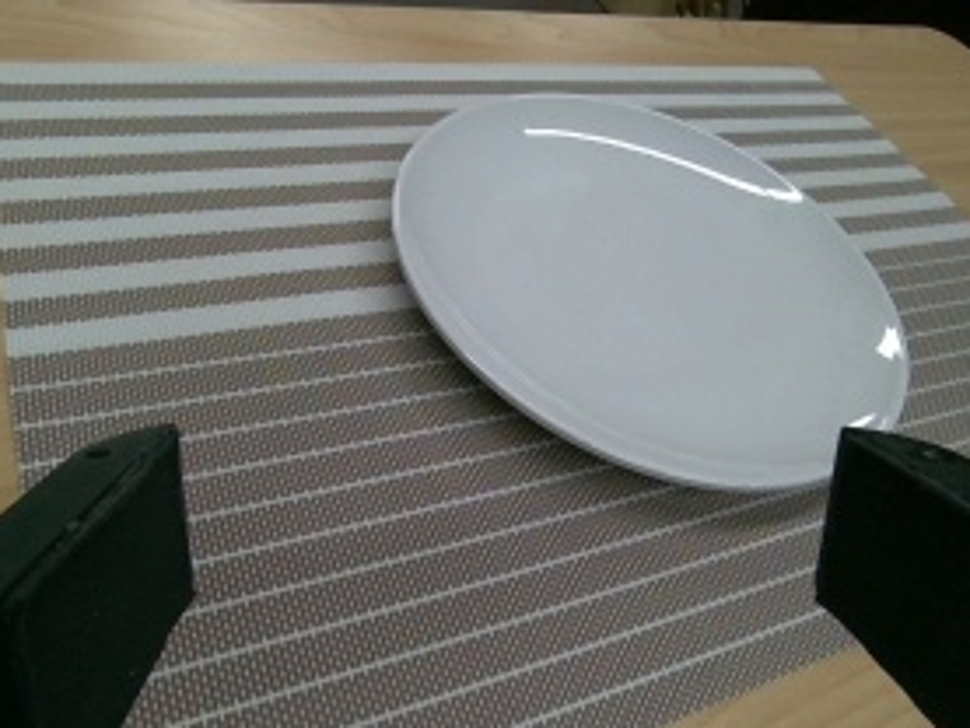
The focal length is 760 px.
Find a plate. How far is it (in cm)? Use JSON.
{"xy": [653, 278], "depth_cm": 30.3}
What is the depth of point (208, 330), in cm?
23.9
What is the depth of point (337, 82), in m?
0.341
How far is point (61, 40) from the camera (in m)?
0.311
